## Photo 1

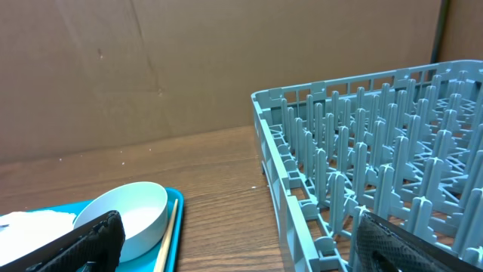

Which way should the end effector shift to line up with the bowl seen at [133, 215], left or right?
Left.
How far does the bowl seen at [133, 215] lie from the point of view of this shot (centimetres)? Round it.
37 cm.
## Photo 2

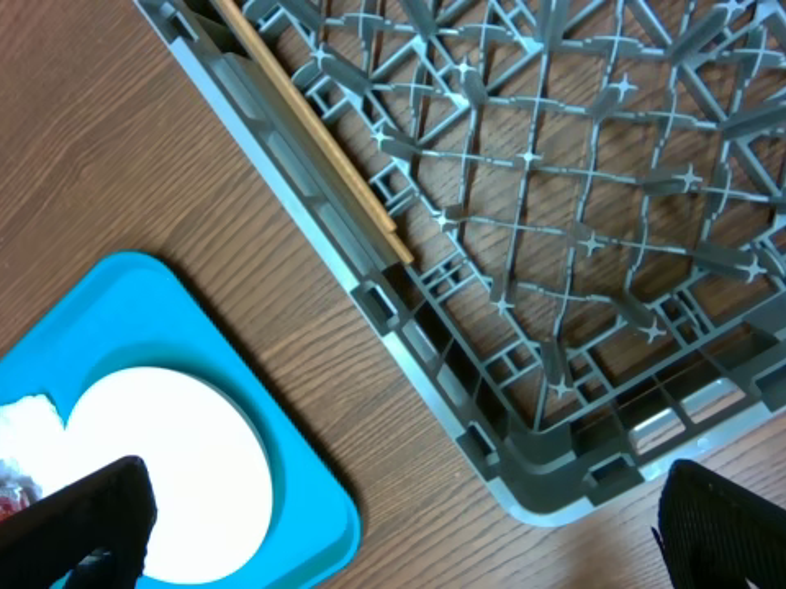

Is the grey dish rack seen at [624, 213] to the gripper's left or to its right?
Right.
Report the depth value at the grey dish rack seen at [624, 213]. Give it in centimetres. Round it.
33 cm.
